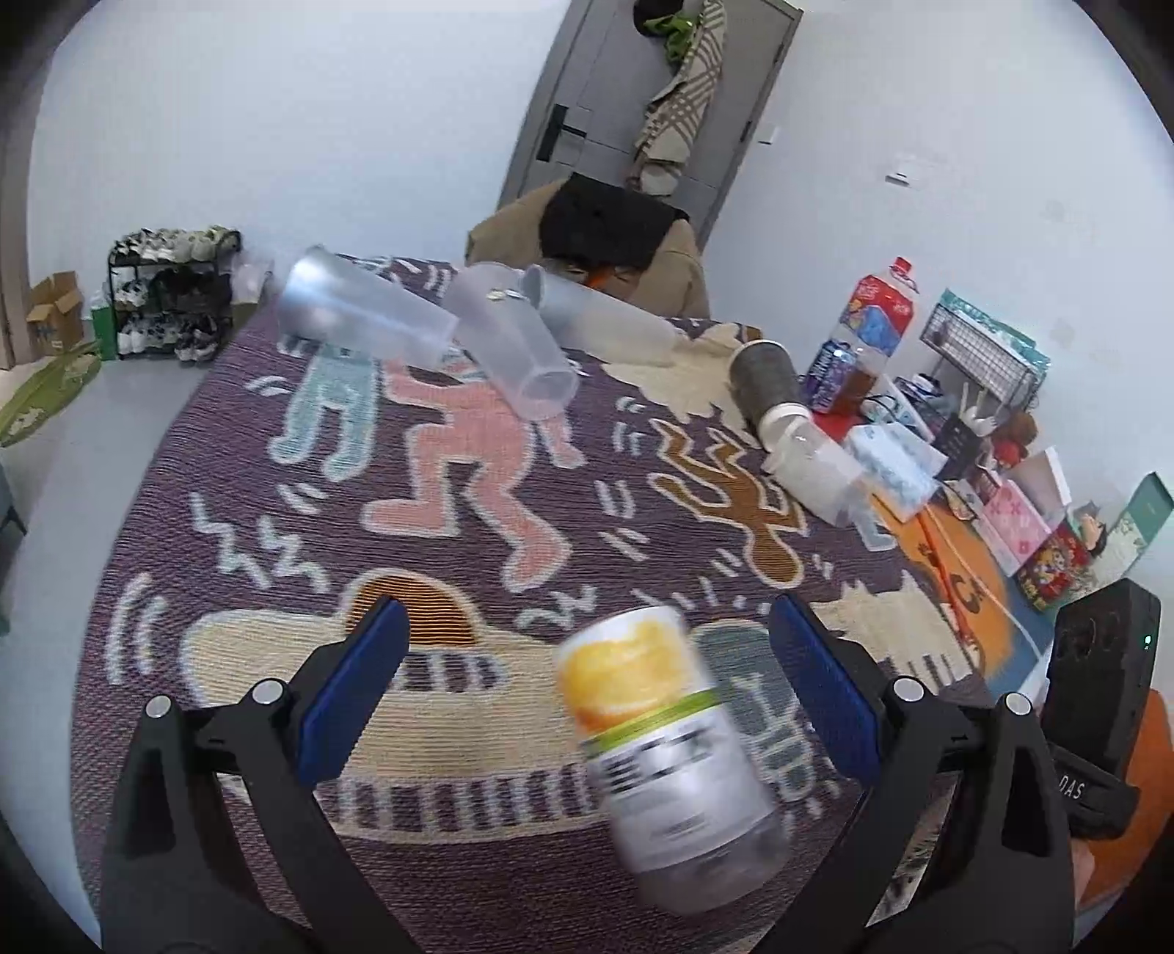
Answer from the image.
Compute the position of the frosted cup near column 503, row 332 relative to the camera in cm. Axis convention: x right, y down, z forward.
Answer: (-6.8, -11.3, 35.3)
